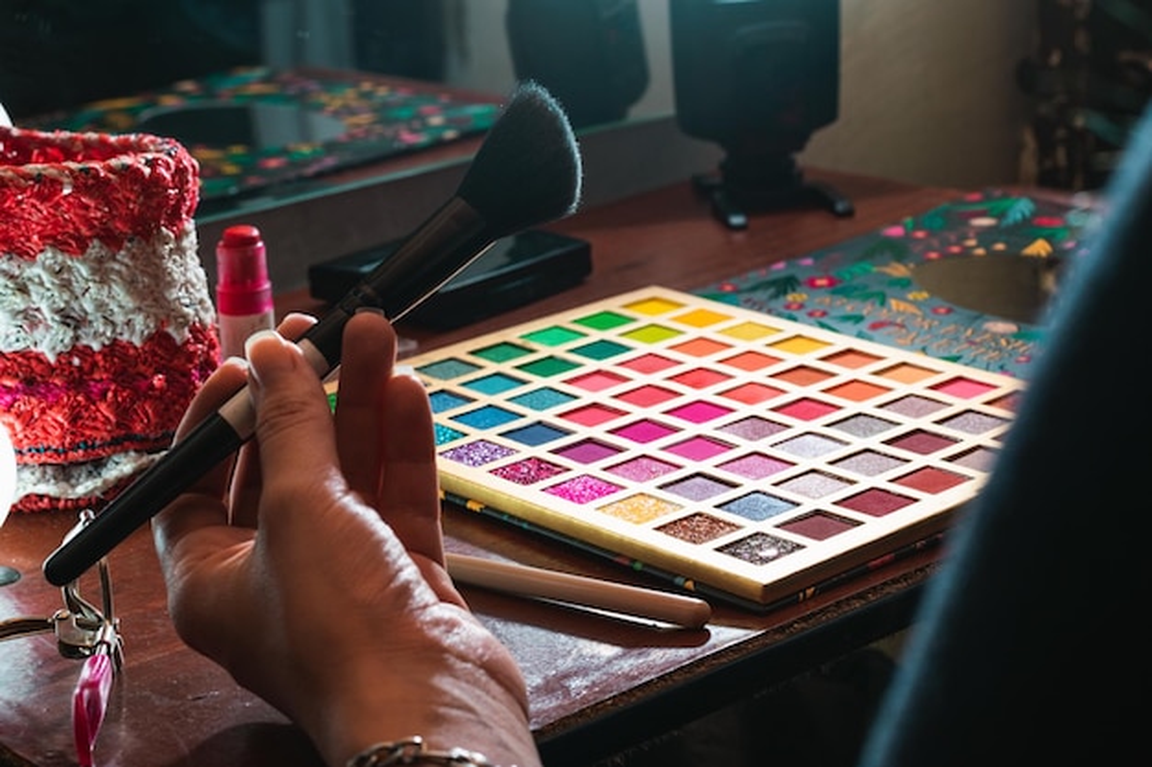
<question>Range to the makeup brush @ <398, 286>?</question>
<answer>640 mm</answer>
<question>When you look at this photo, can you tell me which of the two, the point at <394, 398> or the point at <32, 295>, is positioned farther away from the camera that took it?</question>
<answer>the point at <32, 295></answer>
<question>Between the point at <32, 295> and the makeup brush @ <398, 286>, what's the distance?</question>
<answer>158 mm</answer>
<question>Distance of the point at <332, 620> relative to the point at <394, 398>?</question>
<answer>82 mm</answer>
